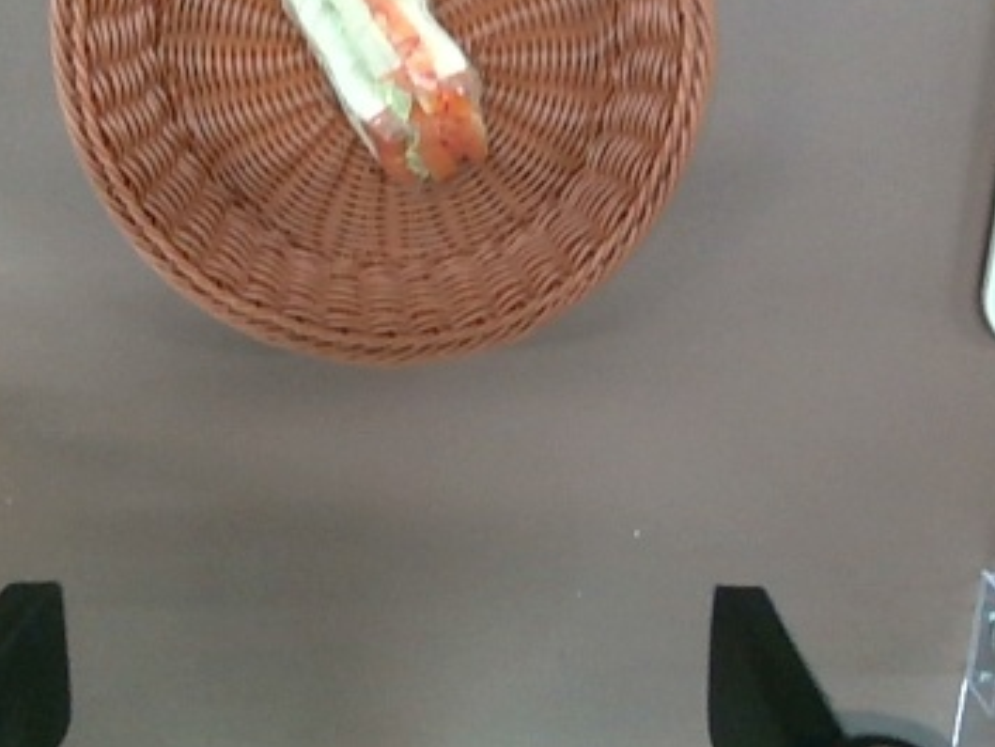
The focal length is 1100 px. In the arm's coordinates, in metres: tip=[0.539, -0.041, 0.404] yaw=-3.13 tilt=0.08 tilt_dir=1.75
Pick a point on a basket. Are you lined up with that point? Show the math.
Basket: pixel (178, 210)
Spot straight below the gripper: (438, 160)
Offset right in the picture: about -0.123 m
Offset up in the picture: about -0.017 m
Picture right, in the arm's axes = (cos(yaw), sin(yaw)) = (cos(-3.13), sin(-3.13)) = (-1.000, -0.012)
Picture up, in the arm's axes = (-sin(yaw), cos(yaw)) = (0.012, -1.000)
Move = offset right * picture right + offset up * picture up = -0.123 * (-1.000, -0.012) + (-0.017) * (0.012, -1.000) = (0.123, 0.018) m
New position = tip + move = (0.539, -0.041) + (0.123, 0.018) = (0.662, -0.023) m
Length of the move = sqrt(0.123^2 + 0.018^2) = 0.124 m
Lined up (within 0.02 m)? 0.124 >= 0.02, so no
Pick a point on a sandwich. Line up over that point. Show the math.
Sandwich: pixel (367, 15)
Spot straight below the gripper: (438, 160)
Offset right in the picture: about -0.025 m
Offset up in the picture: about 0.075 m
Picture right, in the arm's axes = (cos(yaw), sin(yaw)) = (cos(-3.13), sin(-3.13)) = (-1.000, -0.012)
Picture up, in the arm's axes = (-sin(yaw), cos(yaw)) = (0.012, -1.000)
Move = offset right * picture right + offset up * picture up = -0.025 * (-1.000, -0.012) + 0.075 * (0.012, -1.000) = (0.026, -0.075) m
New position = tip + move = (0.539, -0.041) + (0.026, -0.075) = (0.565, -0.116) m
Length of the move = sqrt(0.026^2 + (-0.075)^2) = 0.079 m
Lined up before moving (within 0.02 m)? 0.079 >= 0.02, so no
